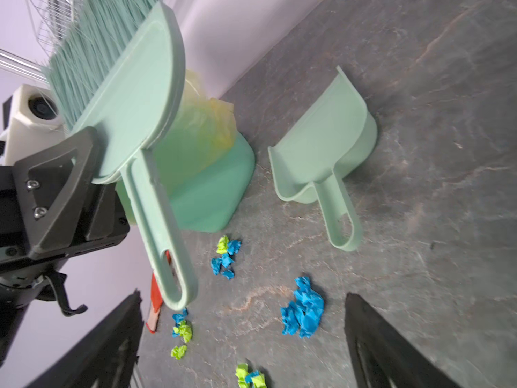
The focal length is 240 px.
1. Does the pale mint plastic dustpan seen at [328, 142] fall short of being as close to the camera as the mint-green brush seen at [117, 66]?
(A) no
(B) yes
(B)
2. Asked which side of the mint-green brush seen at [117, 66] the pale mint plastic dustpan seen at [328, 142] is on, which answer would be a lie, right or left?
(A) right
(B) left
(B)
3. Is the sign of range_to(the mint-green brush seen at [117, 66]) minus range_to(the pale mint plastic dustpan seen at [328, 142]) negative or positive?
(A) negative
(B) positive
(A)
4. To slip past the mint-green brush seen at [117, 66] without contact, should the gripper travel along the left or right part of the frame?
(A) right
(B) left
(A)
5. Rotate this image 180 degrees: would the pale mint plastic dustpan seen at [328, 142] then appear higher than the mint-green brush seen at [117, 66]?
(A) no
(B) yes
(B)
